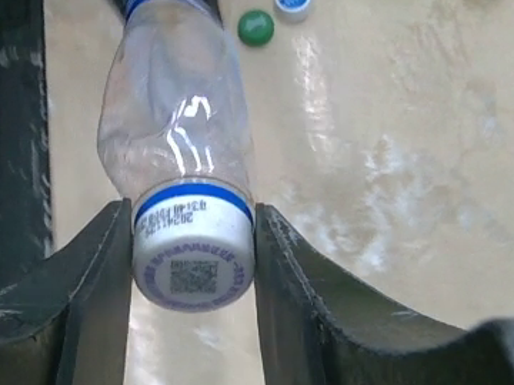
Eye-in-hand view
What width must the gripper clear to close on the green cap at pixel x=256, y=24, in cm? Leave out the unit.
Answer: 2.9
Say which is more distant from the camera: the green cap at pixel x=256, y=24 or the bottle at pixel x=174, y=139.
Answer: green cap
Any idea how far the bottle at pixel x=174, y=139 is from the white cap at pixel x=193, y=264, in cm? Leave out the unit.
Answer: 3.5
